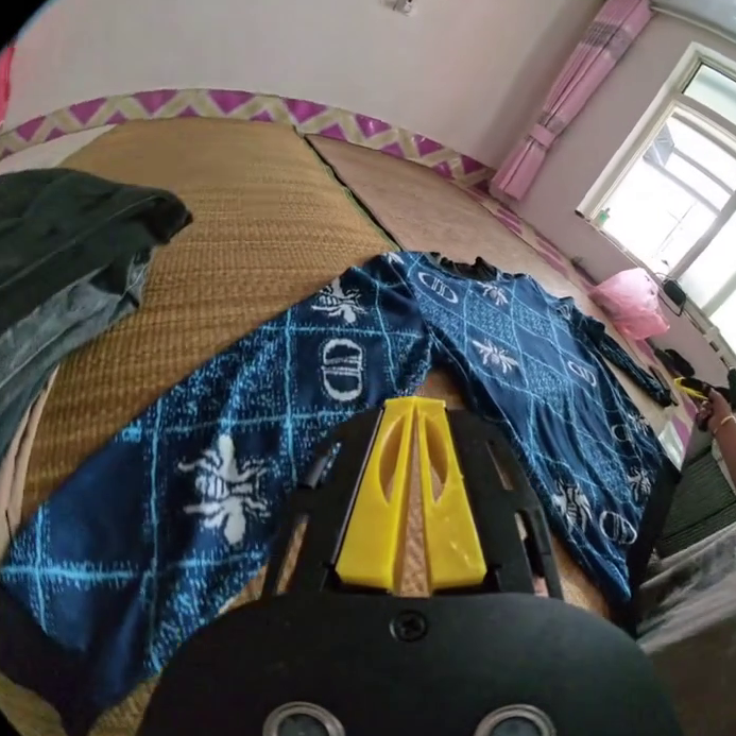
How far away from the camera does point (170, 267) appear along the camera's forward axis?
14.19 inches

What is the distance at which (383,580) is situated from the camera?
5.7 centimetres

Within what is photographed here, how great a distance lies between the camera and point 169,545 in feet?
0.538

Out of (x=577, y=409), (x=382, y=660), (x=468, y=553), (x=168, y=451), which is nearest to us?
(x=382, y=660)

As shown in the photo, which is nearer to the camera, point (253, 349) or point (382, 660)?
point (382, 660)

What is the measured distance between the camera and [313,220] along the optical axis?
56.7cm

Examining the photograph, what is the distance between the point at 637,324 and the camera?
0.921m

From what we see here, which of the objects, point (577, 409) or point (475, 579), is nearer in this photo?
point (475, 579)

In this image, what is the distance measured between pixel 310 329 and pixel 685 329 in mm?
1924

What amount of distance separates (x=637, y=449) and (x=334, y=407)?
0.607 metres

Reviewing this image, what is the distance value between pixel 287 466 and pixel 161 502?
0.350 ft

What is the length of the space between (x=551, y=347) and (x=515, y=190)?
6.129 feet

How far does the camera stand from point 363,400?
1.002ft

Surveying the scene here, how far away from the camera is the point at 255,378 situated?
0.932 ft

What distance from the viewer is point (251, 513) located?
203 millimetres

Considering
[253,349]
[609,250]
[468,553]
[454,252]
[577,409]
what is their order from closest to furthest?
[468,553], [253,349], [577,409], [454,252], [609,250]

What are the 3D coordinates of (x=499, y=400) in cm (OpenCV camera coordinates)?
(17.1, 4.1, 36.1)

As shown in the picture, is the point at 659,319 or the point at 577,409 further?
the point at 659,319

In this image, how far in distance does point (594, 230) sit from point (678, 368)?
99.6cm

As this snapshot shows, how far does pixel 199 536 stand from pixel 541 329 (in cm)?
70.0

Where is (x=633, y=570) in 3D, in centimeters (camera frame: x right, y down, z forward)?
(36.9, 28.8, 24.5)

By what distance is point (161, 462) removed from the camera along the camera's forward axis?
0.203 meters

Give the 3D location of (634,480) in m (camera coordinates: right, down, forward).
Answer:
(0.474, 0.197, 0.368)
